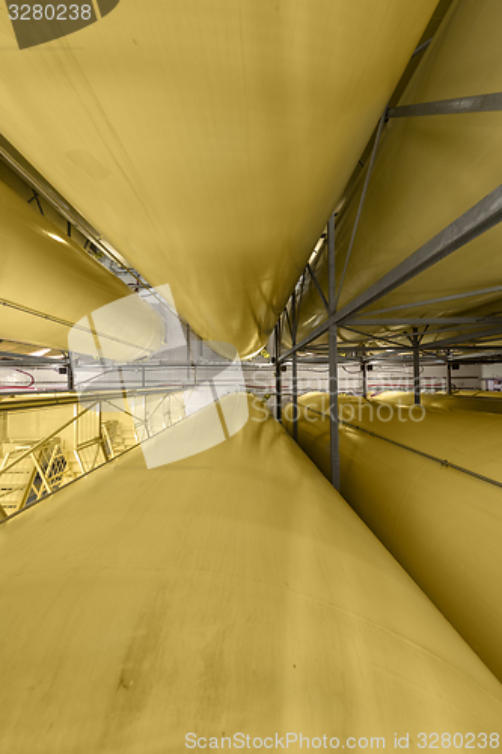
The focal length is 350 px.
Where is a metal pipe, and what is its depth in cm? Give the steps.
Location: (333, 352)
Edge pixels: (333, 213), (336, 487)
Apparent size = √((336 - 333)² + (487 - 213)²) = 274 px
True size ≈ 250.0 cm
Depth = focal length × true size / apparent size = 350 × 250.0 / 274 = 319.3 cm
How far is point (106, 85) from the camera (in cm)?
110.2
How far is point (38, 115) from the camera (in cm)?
117.9
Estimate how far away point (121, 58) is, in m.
1.053
